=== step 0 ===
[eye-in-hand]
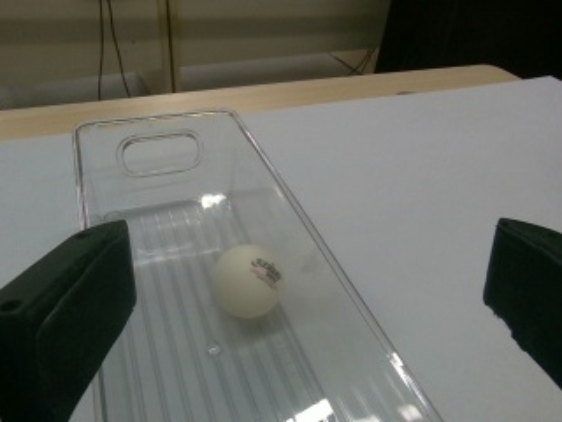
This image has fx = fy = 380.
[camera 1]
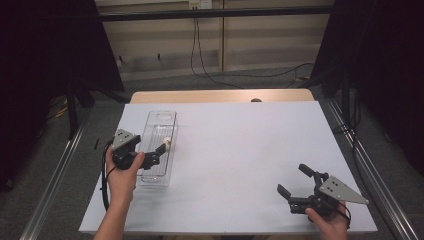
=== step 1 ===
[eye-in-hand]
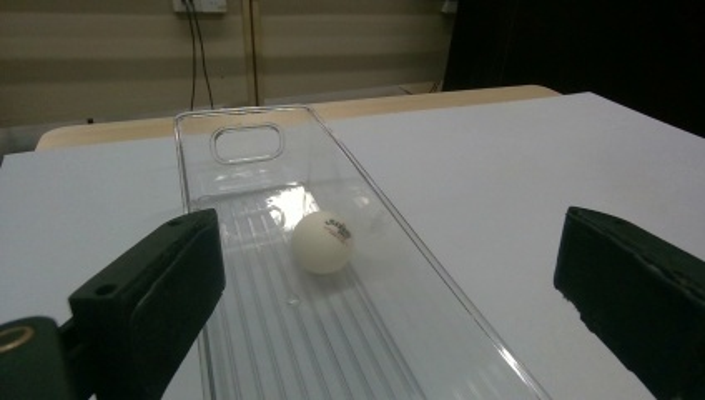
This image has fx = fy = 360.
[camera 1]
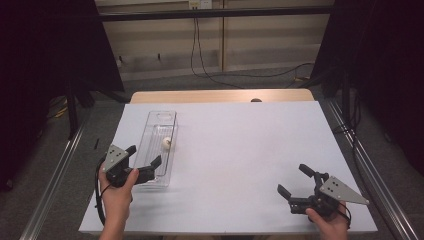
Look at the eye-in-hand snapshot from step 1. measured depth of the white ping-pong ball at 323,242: 22 centimetres
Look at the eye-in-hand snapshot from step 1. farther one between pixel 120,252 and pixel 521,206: Pixel 521,206
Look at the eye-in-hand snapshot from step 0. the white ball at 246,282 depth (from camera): 20 centimetres
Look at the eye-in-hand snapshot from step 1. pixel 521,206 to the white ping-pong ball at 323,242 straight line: 21 centimetres
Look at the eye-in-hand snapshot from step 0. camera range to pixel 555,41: 99 centimetres
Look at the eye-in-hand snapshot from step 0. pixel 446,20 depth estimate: 126 centimetres
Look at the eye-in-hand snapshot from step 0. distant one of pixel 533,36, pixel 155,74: Pixel 155,74
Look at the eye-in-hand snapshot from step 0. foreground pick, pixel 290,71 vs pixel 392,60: Pixel 392,60
